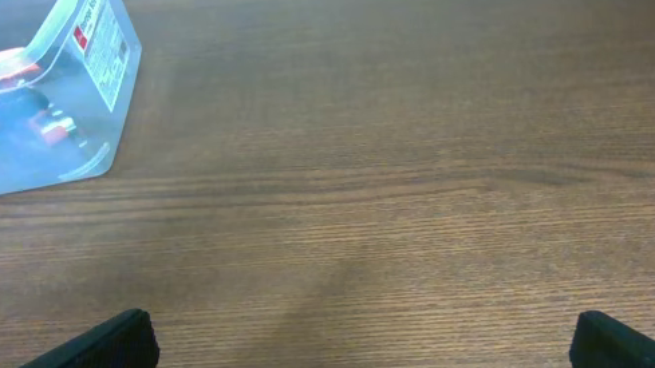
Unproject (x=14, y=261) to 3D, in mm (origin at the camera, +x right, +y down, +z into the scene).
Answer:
(-187, 46, 275)

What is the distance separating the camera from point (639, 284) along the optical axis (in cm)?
21.0

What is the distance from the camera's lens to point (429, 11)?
0.40 metres

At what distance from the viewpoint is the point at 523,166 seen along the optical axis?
0.878ft

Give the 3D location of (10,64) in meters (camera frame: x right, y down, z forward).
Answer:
(-0.166, -0.063, 0.238)

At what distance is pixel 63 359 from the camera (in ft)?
0.24

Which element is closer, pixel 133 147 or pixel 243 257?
pixel 243 257

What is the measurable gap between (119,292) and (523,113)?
28.1 cm

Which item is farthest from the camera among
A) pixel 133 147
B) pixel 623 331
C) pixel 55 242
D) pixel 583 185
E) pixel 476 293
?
pixel 133 147

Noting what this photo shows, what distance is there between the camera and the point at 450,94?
0.32 metres

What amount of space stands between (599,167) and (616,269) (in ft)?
0.24

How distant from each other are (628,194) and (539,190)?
0.05 m

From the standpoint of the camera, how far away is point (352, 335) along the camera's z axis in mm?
216

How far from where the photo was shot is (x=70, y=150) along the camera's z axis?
291 mm

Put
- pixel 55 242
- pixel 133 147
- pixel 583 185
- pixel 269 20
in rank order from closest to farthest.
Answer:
pixel 583 185
pixel 55 242
pixel 133 147
pixel 269 20

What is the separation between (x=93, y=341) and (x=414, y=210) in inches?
7.94

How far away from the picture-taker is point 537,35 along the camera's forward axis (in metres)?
0.35

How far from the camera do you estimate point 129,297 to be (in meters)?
0.25

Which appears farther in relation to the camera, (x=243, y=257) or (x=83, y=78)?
(x=83, y=78)

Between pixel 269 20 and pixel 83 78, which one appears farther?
pixel 269 20

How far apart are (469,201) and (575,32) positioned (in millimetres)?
210

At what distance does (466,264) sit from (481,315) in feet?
0.10

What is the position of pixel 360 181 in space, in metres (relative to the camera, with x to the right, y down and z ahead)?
(0.022, -0.002, 0.278)
